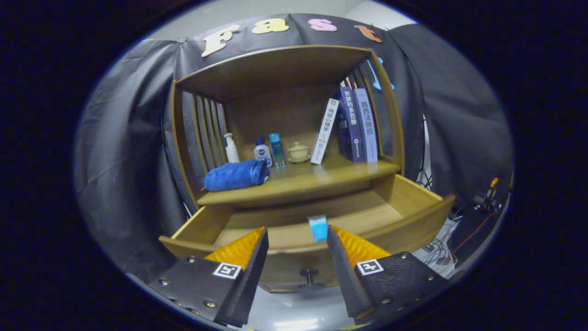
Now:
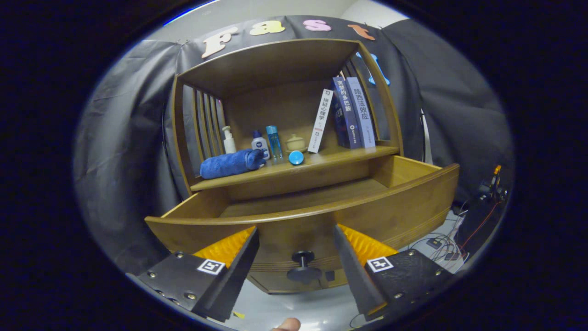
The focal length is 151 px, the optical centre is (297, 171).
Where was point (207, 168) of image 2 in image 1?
[212, 181]
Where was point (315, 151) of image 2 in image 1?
[318, 163]
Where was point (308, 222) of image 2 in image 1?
[317, 253]
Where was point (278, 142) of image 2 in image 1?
[280, 151]
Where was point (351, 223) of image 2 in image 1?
hidden
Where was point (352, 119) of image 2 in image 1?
[357, 132]
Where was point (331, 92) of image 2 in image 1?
[337, 102]
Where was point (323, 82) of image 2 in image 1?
[328, 86]
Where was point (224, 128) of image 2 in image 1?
[226, 135]
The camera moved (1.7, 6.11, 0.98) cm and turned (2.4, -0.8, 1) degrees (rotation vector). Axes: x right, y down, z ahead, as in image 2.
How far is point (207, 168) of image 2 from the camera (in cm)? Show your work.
Same point in image 1: (212, 181)
Lens distortion: too large to triangulate
Depth ≈ 35.6 cm
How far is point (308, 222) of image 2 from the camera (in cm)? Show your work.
Same point in image 1: (317, 253)
Lens distortion: too large to triangulate
Depth ≈ 14.1 cm
